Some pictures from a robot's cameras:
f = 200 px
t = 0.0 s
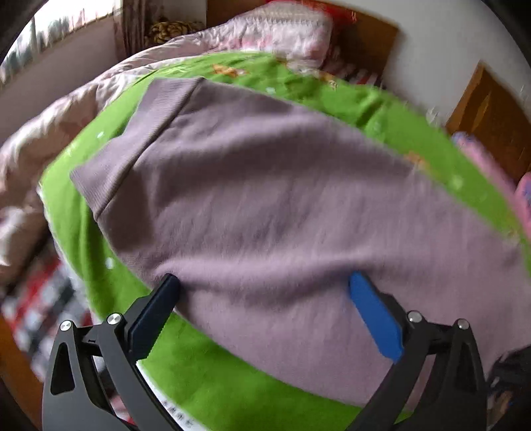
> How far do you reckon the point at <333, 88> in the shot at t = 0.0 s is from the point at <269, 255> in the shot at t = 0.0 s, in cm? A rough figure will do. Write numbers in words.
twenty-seven centimetres
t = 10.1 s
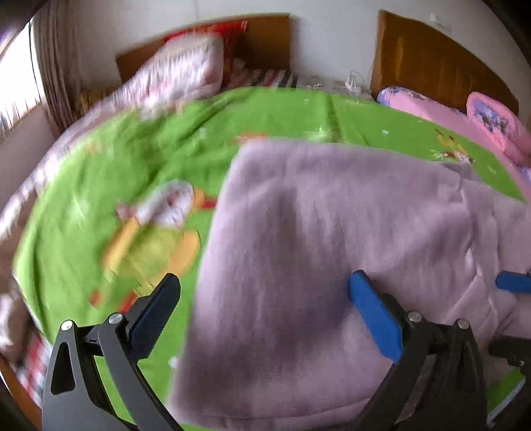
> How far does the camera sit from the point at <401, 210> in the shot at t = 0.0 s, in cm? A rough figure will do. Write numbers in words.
thirteen centimetres
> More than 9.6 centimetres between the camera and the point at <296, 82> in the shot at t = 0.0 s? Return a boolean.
true
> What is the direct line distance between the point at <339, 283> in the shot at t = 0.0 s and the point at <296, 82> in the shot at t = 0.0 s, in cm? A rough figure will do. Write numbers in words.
twenty-four centimetres
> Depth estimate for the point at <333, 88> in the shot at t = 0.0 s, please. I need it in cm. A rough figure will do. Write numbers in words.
twenty-four centimetres
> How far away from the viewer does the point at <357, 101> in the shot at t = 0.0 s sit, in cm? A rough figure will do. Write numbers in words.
twenty-four centimetres
